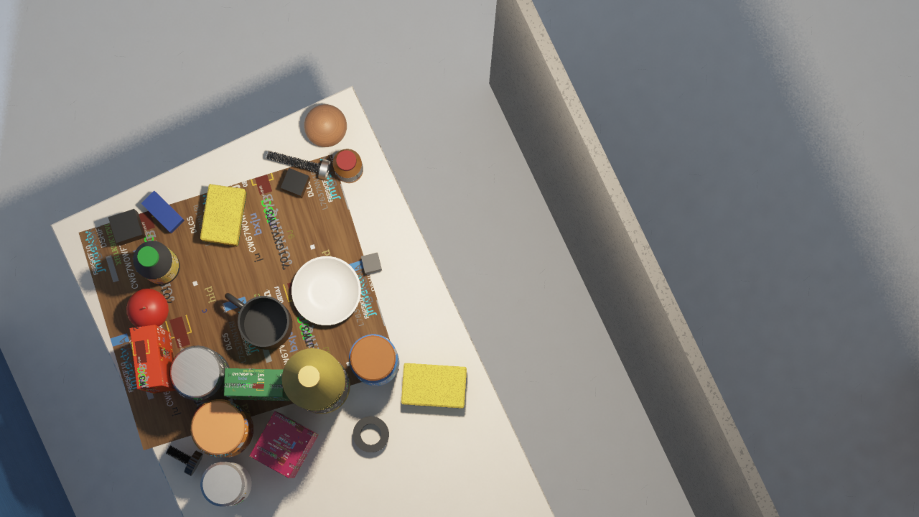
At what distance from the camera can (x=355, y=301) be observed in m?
3.414

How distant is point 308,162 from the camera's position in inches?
135.35

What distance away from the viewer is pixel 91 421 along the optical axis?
404.7 cm

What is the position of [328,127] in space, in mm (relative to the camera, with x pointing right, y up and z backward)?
(-201, 201, -3396)

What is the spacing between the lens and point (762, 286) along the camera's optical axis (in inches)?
160.44

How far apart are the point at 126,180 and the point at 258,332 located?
30.48 inches

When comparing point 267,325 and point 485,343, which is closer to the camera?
point 267,325

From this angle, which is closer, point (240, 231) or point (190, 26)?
point (240, 231)

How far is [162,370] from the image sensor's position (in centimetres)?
326.6

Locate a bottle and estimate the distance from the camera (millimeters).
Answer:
[348,166], 3354 millimeters

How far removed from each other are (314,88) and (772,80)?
849mm

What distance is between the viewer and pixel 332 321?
11.193 ft

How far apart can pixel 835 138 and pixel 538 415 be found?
29.62 inches

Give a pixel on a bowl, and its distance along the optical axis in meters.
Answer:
(326,290), 3.433 meters

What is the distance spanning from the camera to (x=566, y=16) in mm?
4124

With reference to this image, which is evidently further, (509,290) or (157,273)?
(509,290)

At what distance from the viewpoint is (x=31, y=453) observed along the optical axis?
3879mm

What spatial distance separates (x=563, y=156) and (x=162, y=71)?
3.219 ft

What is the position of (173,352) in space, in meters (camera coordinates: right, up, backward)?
(-0.443, -0.146, -3.427)
